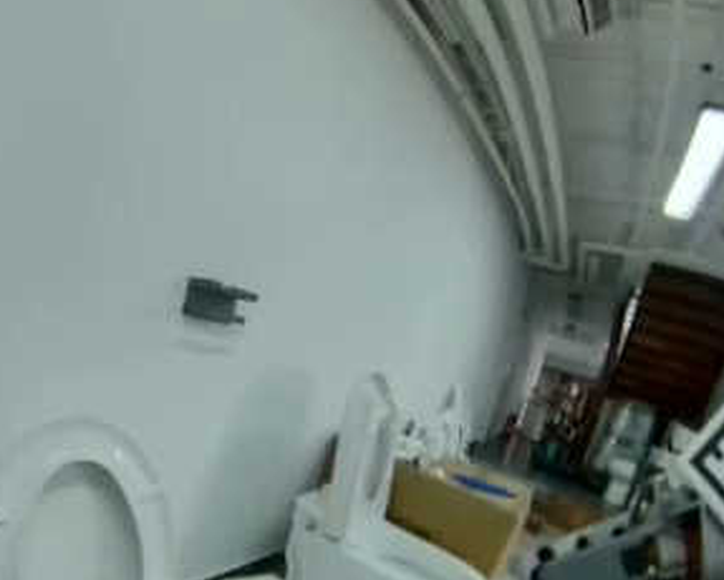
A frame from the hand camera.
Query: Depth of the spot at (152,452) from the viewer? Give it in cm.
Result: 82.5
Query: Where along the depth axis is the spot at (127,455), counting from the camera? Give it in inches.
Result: 18.7
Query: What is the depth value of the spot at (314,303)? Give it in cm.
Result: 138.7
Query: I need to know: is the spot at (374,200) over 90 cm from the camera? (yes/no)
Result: yes
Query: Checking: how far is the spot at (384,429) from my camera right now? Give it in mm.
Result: 1287
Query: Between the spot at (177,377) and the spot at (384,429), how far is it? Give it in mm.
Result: 741
